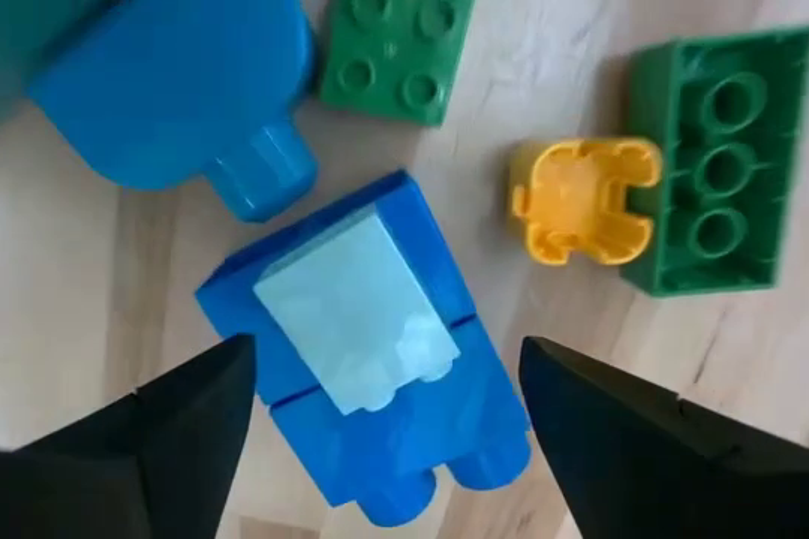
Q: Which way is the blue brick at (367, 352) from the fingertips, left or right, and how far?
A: left: 5 mm
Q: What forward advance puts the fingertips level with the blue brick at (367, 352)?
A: 6 mm
